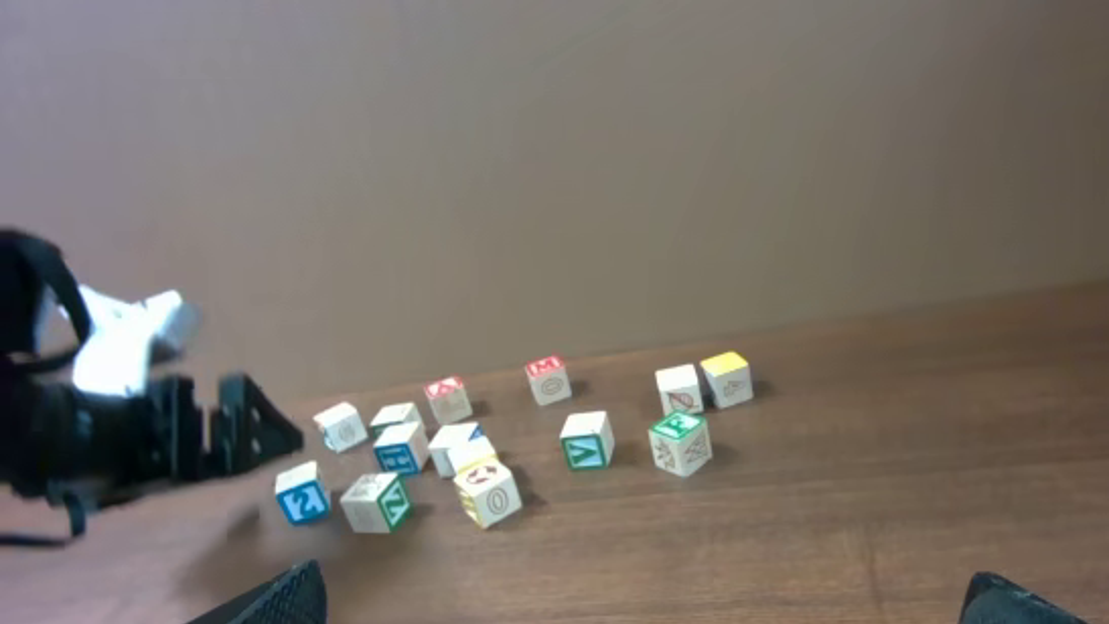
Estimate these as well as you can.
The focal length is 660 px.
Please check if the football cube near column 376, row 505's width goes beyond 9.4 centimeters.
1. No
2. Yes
1. No
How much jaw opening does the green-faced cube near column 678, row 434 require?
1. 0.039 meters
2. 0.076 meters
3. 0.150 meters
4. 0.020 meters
1. 0.039 meters
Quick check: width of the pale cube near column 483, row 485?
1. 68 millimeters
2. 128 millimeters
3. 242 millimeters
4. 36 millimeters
4. 36 millimeters
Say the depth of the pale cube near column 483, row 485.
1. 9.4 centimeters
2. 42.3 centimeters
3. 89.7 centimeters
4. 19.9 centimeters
2. 42.3 centimeters
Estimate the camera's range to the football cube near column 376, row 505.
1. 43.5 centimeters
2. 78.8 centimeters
1. 43.5 centimeters
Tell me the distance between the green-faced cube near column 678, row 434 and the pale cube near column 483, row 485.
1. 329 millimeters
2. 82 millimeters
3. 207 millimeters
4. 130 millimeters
4. 130 millimeters
